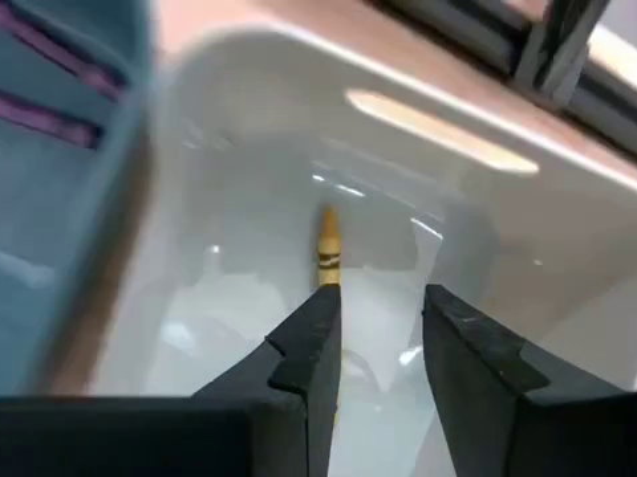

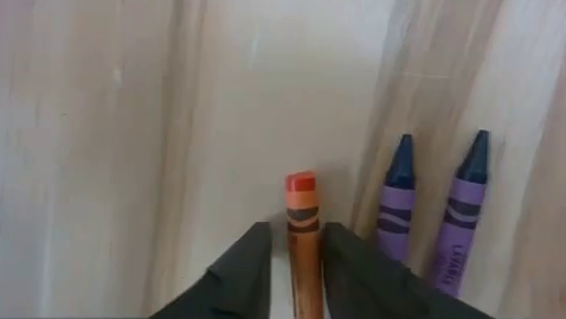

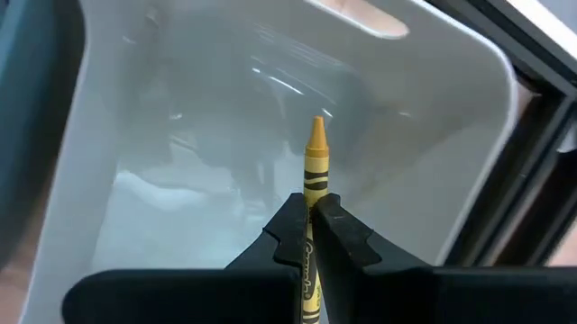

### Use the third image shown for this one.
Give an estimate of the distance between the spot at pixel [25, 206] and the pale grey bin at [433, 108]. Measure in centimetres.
19.6

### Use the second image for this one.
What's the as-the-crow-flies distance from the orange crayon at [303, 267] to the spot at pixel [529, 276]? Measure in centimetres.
6.0

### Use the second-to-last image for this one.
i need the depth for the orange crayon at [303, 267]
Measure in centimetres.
9.6

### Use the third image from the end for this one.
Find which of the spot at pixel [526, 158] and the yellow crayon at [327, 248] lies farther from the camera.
yellow crayon at [327, 248]

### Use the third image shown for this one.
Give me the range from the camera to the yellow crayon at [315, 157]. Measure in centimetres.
10.0

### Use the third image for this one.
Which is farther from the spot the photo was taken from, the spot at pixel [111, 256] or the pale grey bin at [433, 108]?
spot at pixel [111, 256]

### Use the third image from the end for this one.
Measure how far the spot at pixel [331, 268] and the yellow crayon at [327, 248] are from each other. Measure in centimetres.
0.8

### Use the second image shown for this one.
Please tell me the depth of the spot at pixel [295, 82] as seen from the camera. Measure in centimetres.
9.8

